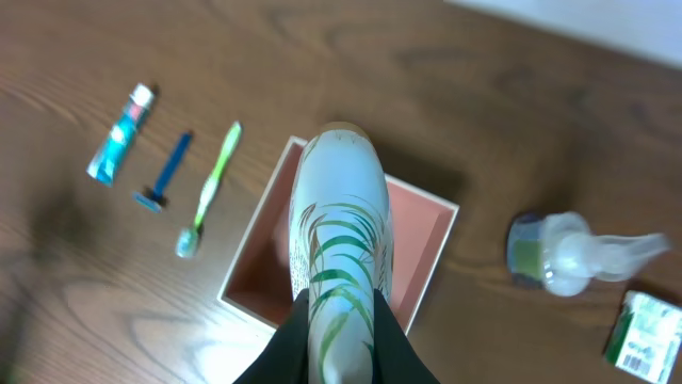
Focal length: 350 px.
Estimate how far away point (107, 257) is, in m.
0.472
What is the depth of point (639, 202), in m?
0.418
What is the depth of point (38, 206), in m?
0.489
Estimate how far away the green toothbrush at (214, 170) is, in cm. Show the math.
Physical span ~ 19.1 cm
Opposite edges: (182, 257), (233, 123)
Span in the image = sqrt((233 - 182)**2 + (257 - 123)**2) = 143 px
Distance from the camera = focal length * physical span / span in the image = 350 * 19.1 / 143 = 46.7 cm
